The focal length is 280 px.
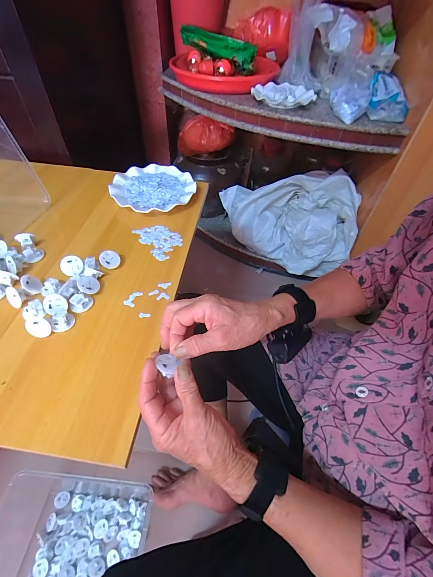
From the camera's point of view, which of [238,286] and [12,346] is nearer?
[12,346]

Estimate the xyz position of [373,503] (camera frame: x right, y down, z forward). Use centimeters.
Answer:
(17.3, 23.7, 30.6)

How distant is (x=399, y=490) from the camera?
259 millimetres

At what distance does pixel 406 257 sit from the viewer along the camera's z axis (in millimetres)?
337

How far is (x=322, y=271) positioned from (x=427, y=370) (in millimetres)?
846

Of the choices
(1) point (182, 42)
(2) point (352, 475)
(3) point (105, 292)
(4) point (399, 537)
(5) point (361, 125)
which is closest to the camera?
(4) point (399, 537)

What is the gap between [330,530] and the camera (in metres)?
0.27

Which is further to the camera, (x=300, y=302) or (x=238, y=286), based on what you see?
(x=238, y=286)

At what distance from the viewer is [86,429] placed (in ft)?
1.05

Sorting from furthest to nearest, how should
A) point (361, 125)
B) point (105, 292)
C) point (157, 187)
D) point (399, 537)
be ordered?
point (361, 125) > point (157, 187) > point (105, 292) > point (399, 537)

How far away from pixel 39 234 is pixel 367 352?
1.890ft

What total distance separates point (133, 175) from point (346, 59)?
62.2 centimetres

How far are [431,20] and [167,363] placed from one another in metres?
1.06

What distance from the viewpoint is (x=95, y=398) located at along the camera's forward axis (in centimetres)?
34.2

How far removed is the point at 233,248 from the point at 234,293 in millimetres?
197

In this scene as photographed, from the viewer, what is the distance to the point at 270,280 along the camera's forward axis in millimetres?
1177

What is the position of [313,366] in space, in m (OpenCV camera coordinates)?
(0.159, 0.129, 0.457)

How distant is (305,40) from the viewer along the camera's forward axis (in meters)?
0.77

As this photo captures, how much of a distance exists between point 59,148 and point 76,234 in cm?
35.2

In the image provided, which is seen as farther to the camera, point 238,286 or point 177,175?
point 238,286

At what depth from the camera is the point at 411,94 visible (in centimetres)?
74.6

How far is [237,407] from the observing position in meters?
0.81

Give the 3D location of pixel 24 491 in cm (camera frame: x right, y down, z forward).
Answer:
(-45.8, 48.4, 66.3)
